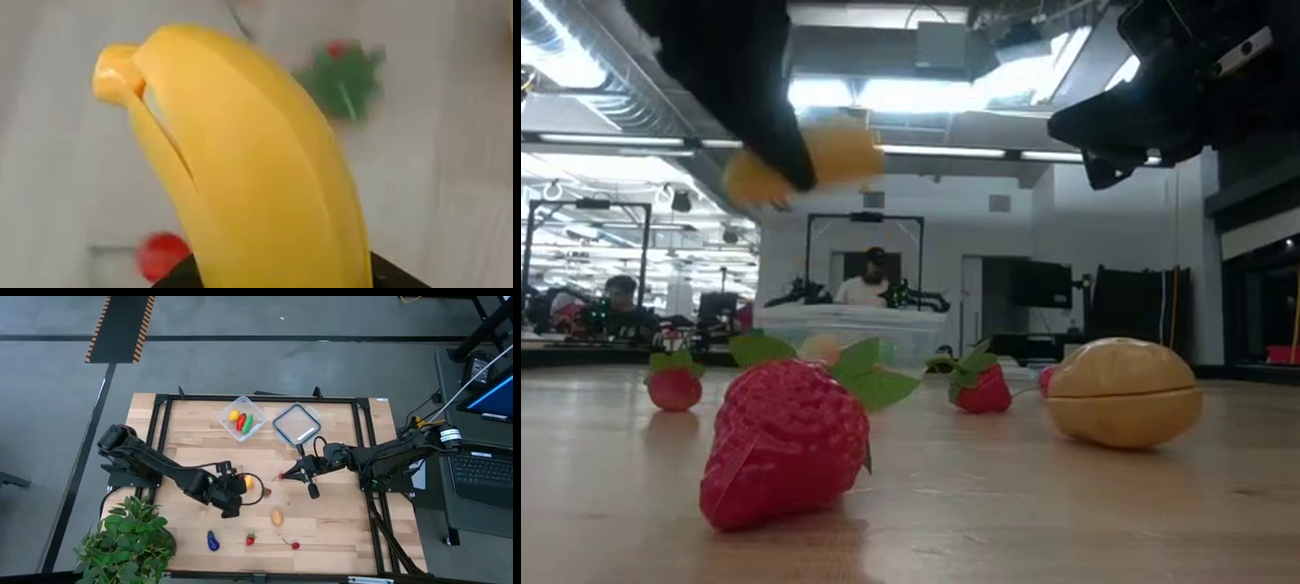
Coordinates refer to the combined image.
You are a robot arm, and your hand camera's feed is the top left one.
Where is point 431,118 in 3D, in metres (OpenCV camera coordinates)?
(0.080, -0.011, 0.232)

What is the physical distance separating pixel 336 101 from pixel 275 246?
157 mm

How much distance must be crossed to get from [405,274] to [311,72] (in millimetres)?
144

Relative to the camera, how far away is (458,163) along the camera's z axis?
0.223 metres

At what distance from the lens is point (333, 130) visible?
0.782 ft

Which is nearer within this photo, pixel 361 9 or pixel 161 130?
pixel 161 130

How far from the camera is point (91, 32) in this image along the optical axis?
0.285 metres

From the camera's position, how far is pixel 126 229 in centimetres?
24.3

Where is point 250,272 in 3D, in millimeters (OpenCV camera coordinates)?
(-1, 19, 72)

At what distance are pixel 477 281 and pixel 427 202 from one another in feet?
0.129

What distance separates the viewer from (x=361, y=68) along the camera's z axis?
21.6cm

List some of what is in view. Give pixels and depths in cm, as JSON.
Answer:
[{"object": "yellow banana", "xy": [256, 219], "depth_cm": 7.2}]

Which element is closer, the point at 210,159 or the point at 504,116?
the point at 210,159

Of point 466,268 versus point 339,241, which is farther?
point 466,268

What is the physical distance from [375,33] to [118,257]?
0.171 meters

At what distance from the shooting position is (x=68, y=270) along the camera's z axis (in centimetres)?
24.1

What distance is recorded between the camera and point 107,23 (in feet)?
0.934

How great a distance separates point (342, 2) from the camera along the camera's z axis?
26.0 cm
